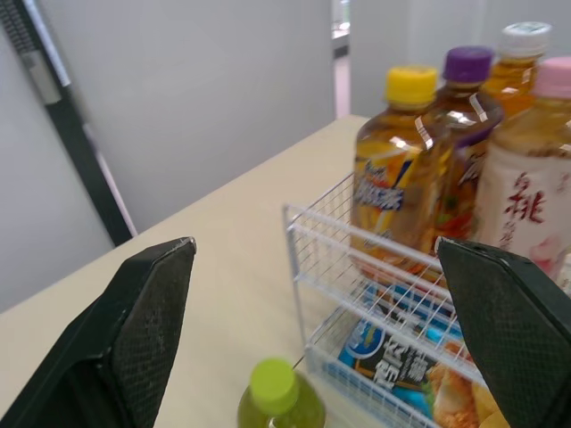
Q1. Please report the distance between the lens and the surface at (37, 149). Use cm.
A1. About 60.5 cm.

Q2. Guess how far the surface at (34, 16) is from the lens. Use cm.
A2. About 52.9 cm.

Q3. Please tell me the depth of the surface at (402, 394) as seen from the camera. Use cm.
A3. About 29.0 cm.

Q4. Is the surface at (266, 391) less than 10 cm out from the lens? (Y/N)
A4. N.

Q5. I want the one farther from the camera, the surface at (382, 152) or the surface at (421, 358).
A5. The surface at (421, 358).

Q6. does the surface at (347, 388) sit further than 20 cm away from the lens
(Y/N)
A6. Y.

